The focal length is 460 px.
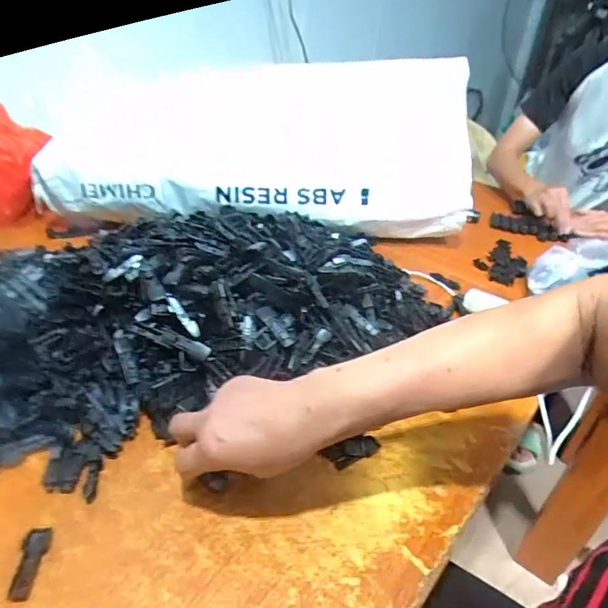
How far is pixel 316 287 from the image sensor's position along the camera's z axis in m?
0.538

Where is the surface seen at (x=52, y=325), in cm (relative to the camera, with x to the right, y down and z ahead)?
(-26.3, 2.3, 47.7)

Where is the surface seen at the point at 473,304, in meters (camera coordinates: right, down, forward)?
(0.242, 0.001, 0.649)

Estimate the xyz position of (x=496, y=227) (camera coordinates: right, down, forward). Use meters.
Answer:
(0.394, -0.156, 0.931)

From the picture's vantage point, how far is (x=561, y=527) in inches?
33.51

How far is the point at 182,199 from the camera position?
2.438 ft

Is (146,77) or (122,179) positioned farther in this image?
(122,179)

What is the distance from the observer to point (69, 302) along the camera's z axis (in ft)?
1.614

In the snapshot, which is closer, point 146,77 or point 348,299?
point 348,299

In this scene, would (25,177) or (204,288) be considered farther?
(25,177)

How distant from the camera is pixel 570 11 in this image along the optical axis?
2205 millimetres

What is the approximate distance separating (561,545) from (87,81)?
1165 millimetres

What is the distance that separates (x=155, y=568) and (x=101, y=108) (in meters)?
0.710

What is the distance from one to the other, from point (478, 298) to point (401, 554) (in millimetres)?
391

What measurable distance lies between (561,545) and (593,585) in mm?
814

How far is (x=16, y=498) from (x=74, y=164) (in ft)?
2.470

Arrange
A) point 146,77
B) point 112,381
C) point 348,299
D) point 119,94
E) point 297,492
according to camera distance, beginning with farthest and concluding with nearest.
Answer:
point 119,94 > point 146,77 > point 348,299 > point 112,381 > point 297,492

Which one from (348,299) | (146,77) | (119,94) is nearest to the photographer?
(348,299)

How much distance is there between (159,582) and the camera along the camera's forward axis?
34.0 centimetres

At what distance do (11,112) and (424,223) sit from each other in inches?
31.60

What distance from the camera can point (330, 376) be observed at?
0.343 meters

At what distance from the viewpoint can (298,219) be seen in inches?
25.60

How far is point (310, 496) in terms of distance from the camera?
0.404 metres
